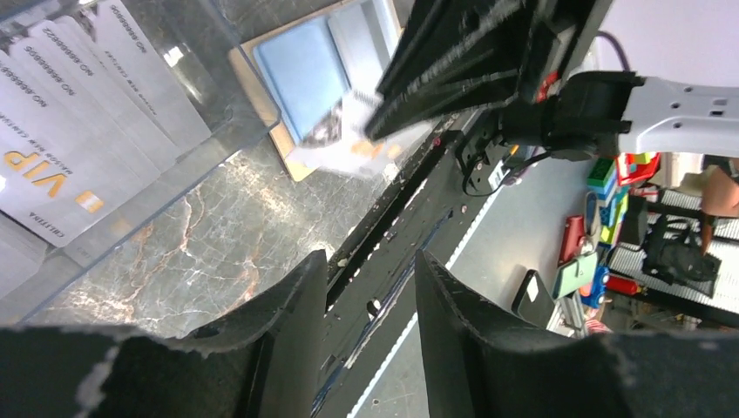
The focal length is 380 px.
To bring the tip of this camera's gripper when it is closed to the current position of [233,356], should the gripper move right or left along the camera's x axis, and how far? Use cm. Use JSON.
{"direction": "left", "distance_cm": 1.6}

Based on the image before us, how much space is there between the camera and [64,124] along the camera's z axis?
7.71 inches

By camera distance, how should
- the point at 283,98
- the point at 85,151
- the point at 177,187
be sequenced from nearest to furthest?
the point at 85,151 < the point at 177,187 < the point at 283,98

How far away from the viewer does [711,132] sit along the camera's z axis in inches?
12.63

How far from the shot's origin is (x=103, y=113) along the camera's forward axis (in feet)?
0.685

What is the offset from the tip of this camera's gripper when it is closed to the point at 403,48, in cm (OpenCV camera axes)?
(1.5, -9.3, 2.4)

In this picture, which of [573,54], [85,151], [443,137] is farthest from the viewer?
[443,137]

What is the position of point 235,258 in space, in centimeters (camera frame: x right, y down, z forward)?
(-10.5, 3.5, 28.2)

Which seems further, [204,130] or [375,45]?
[375,45]

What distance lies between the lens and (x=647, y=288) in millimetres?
3423

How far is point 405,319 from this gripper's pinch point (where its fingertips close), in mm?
306

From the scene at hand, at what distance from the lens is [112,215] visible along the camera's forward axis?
22.3 centimetres

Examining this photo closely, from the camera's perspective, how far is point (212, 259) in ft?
0.884

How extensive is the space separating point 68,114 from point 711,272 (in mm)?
4142

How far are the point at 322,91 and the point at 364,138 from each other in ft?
0.357

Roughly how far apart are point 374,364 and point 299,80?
0.300 meters

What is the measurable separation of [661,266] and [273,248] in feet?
12.750

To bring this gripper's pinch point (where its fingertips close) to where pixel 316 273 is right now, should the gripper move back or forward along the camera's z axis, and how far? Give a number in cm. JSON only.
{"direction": "back", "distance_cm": 3.2}

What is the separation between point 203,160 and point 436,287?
0.206 metres

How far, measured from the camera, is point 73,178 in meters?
0.201

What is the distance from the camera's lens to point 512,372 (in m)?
0.047

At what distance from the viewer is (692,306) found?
10.617 feet

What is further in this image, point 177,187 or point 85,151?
point 177,187

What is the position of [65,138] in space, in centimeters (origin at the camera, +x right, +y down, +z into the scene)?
(-16.4, -3.9, 19.7)

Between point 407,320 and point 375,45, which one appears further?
point 407,320

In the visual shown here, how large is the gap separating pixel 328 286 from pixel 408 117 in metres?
0.207

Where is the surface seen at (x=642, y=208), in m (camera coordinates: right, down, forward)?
(2.248, -0.020, 3.153)
